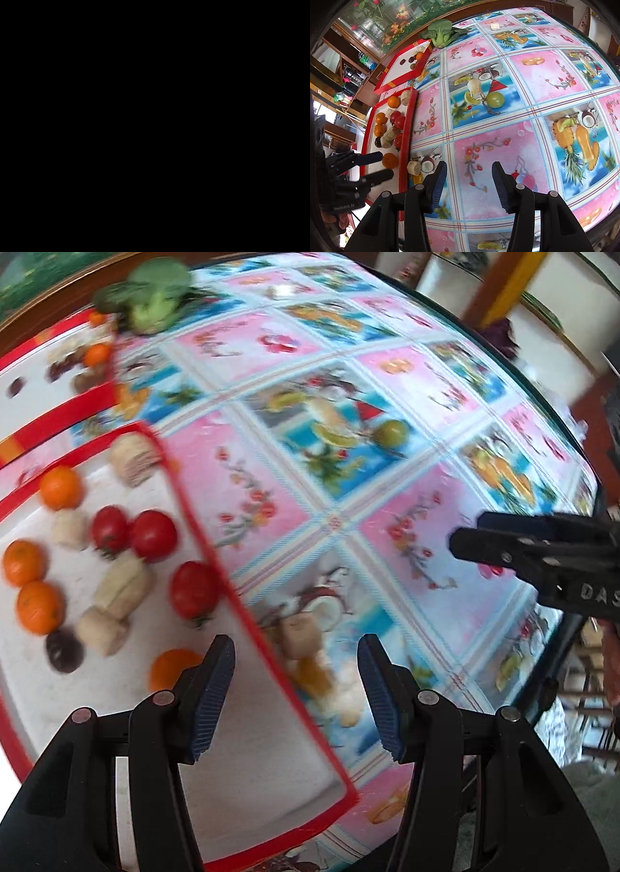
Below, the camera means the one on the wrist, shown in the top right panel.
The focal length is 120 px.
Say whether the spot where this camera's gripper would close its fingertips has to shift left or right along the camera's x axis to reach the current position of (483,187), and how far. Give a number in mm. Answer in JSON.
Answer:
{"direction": "right", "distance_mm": 20}

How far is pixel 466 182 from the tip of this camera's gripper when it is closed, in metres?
0.049

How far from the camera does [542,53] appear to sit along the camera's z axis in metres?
0.183

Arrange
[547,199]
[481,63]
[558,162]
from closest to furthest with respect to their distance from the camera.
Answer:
[547,199]
[558,162]
[481,63]

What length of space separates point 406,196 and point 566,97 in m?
0.244

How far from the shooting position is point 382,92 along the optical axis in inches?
14.53

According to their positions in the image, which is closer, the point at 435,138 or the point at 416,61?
the point at 435,138

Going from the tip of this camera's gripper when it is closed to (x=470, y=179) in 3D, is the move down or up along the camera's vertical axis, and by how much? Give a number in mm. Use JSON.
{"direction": "down", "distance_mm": 30}

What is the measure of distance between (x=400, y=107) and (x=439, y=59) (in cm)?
18.0

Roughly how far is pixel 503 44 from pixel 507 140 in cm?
24.3

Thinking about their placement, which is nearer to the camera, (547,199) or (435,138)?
(547,199)

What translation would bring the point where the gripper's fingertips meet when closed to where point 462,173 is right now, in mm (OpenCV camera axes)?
(-9, 23, 42)

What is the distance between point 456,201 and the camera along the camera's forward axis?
0.521ft

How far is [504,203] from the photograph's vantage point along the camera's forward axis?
0.071 m

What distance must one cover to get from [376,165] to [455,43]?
436 mm

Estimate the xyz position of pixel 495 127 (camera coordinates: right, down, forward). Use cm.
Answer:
(4.1, -0.9, 17.5)

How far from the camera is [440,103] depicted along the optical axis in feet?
0.763

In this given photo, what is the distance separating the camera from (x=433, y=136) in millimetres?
213

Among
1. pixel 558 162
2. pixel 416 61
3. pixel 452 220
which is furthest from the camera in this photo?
pixel 416 61

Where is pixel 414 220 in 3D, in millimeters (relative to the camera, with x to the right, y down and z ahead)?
(-28, 46, 45)

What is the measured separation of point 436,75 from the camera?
26.9cm

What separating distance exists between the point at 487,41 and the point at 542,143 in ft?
0.959

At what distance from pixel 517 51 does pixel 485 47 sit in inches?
3.41

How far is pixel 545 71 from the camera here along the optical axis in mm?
170

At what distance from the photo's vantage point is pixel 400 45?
0.828 m

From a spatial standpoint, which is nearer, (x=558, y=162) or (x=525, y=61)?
(x=558, y=162)

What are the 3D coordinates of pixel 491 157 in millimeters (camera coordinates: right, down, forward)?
(32, 34, 163)
